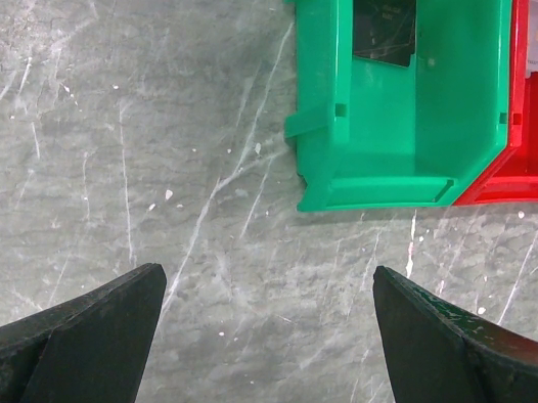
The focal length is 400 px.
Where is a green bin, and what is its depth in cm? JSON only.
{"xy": [385, 135], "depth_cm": 30.7}
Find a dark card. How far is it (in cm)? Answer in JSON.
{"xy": [383, 2], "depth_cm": 29.1}
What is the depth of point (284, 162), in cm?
28.3
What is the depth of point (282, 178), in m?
0.283
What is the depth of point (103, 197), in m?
0.246
